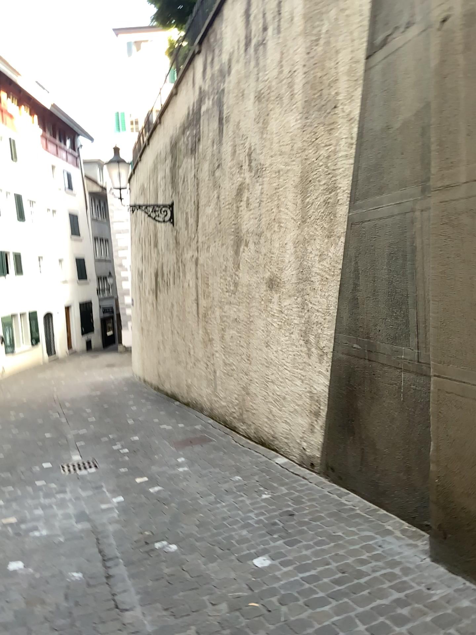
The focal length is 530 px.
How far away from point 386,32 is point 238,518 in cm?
319

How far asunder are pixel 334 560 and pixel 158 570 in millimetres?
991

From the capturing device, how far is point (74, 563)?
322 cm

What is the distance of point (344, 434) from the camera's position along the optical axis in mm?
3918

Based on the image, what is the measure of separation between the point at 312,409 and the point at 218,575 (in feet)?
5.91

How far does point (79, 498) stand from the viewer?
14.2 ft

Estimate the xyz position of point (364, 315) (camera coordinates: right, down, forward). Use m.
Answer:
(0.84, 0.03, 3.45)

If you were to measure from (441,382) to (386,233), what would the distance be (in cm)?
97

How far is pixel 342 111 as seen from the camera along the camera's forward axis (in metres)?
3.70

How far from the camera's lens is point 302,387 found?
452 centimetres

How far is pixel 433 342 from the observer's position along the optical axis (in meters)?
2.64

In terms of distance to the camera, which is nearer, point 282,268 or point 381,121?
point 381,121

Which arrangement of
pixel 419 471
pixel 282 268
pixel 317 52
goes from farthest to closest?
pixel 282 268, pixel 317 52, pixel 419 471

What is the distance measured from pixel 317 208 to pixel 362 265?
878mm

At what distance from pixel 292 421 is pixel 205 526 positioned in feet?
4.90

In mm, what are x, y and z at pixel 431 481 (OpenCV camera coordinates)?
(981, 861, 2658)

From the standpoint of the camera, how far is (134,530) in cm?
361

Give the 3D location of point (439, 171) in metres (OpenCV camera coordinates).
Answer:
(0.95, -0.66, 2.49)

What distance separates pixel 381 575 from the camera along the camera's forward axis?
8.53 ft

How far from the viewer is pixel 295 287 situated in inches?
181

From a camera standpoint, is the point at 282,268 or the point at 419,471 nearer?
the point at 419,471

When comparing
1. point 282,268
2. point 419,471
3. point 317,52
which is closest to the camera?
point 419,471
